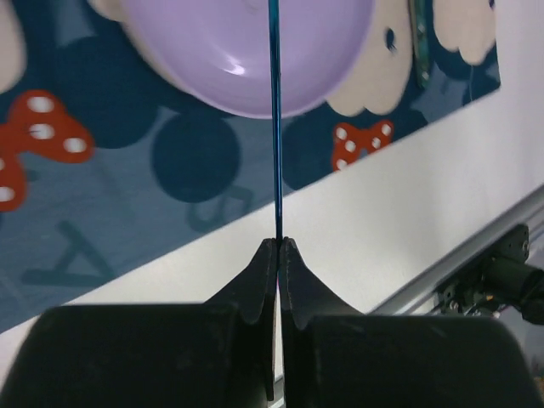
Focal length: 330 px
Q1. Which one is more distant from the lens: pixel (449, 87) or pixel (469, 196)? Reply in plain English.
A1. Of pixel (449, 87) and pixel (469, 196), the one sitting further away is pixel (469, 196).

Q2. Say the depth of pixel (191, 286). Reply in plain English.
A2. The distance between the lens and pixel (191, 286) is 0.287 meters.

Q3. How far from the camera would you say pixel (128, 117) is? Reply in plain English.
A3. Pixel (128, 117) sits 0.232 meters from the camera.

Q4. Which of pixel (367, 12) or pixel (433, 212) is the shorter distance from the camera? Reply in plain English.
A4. Between pixel (367, 12) and pixel (433, 212), the one more in the foreground is pixel (367, 12).

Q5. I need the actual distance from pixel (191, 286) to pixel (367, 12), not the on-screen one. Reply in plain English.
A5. The segment joining pixel (191, 286) and pixel (367, 12) has a length of 0.274 meters.

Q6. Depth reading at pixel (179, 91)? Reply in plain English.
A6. Pixel (179, 91) appears at a camera distance of 0.243 meters.

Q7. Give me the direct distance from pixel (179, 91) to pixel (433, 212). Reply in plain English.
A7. The direct distance between pixel (179, 91) and pixel (433, 212) works out to 0.333 meters.

